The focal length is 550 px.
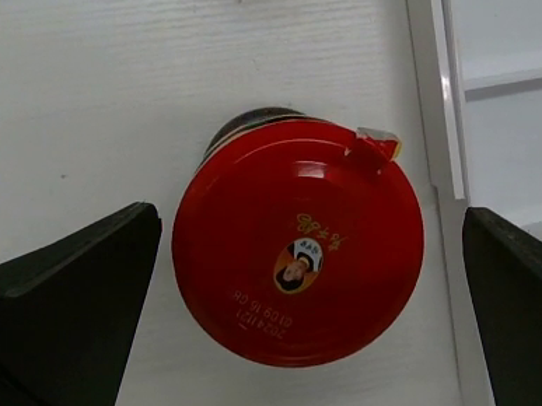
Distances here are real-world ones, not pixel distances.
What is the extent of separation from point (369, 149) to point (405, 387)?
207 mm

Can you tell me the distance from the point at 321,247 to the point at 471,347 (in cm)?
17.0

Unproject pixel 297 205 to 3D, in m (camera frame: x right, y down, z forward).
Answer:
(0.007, 0.000, 0.138)

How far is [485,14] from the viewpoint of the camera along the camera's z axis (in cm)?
25.6

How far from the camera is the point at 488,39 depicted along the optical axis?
0.258 meters

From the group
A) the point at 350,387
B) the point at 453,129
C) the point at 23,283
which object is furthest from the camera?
the point at 350,387

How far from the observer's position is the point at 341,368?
0.973 feet

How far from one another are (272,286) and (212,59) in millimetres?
151

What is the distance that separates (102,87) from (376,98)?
0.131 metres

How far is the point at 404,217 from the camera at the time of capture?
0.141m

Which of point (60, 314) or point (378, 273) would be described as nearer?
point (60, 314)

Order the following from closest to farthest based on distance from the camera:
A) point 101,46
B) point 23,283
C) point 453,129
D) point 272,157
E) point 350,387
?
1. point 23,283
2. point 272,157
3. point 453,129
4. point 101,46
5. point 350,387

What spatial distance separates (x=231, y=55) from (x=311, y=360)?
162 mm

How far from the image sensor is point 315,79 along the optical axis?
0.266 meters

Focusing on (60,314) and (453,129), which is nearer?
(60,314)

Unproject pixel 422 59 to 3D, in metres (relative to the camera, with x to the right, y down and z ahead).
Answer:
(0.071, -0.067, 0.249)

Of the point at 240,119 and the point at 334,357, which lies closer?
the point at 334,357

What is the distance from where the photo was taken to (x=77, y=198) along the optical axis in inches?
10.67

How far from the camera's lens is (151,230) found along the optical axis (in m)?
0.156

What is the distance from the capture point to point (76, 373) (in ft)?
0.373

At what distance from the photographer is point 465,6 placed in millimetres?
254

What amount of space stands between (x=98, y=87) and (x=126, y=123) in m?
0.021

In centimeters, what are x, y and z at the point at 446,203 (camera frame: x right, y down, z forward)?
(8.7, 0.0, 26.6)
